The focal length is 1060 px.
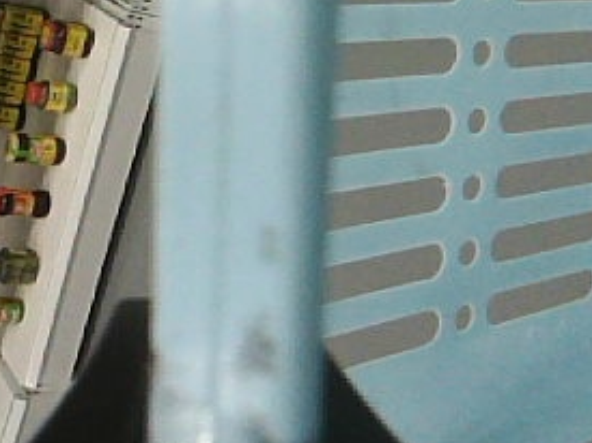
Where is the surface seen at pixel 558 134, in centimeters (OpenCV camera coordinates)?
(7.0, -2.4, 29.1)

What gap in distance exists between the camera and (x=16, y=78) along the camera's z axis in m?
2.353

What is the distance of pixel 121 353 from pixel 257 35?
37mm

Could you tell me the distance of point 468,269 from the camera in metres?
0.283

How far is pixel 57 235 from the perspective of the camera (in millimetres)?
2285

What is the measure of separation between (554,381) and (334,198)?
0.280ft

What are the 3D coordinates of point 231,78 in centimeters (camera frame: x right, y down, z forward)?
(-0.5, -1.1, 8.1)

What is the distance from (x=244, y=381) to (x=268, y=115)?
0.020m

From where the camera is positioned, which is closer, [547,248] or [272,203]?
[272,203]

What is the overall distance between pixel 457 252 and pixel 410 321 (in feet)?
0.075

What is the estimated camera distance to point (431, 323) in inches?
11.23

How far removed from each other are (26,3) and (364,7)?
7.373 feet

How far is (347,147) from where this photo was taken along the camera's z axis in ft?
0.971

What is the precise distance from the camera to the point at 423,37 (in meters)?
0.252

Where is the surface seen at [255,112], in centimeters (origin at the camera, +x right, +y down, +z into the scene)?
(-0.3, -0.8, 8.1)

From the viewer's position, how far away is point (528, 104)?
0.282 m

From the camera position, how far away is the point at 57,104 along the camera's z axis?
86.97 inches

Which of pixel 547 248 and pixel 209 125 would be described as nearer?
pixel 209 125

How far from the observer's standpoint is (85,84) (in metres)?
2.225
